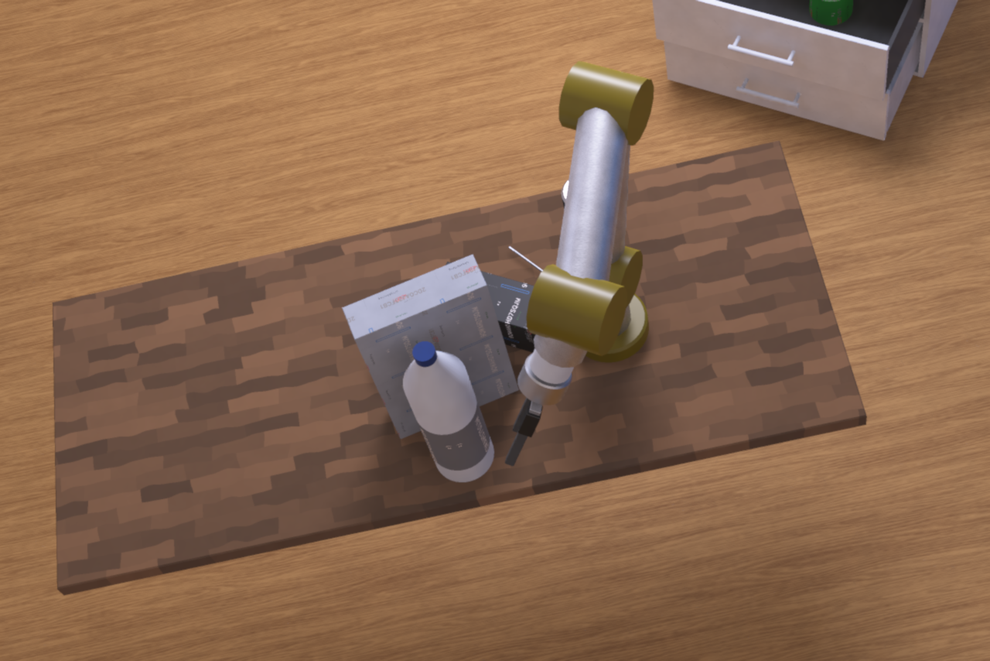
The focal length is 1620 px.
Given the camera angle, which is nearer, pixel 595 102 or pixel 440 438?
pixel 595 102

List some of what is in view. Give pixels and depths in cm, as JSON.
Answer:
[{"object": "box", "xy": [437, 319], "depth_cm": 217.8}]

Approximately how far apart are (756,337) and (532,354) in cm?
48.0

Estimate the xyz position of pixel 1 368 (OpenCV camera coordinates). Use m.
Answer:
(-1.028, 0.078, 3.371)

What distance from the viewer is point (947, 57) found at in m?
3.393

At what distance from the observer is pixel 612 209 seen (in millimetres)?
2019

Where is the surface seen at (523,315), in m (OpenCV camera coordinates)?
(0.042, -0.022, 2.390)

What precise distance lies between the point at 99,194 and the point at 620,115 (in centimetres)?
183.0

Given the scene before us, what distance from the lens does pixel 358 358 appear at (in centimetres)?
248.2

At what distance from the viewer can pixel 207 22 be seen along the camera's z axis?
3.770 m

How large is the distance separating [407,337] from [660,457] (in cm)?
41.5

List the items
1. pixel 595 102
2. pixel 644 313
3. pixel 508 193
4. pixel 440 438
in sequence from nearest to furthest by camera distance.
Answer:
pixel 595 102, pixel 440 438, pixel 644 313, pixel 508 193

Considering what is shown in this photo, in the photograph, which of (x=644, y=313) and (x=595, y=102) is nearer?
(x=595, y=102)

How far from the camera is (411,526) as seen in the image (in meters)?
3.044

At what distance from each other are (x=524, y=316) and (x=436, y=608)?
788 mm

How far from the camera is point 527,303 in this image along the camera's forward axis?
2.399 m

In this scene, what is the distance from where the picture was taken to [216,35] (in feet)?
12.290

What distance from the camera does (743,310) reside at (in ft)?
7.937
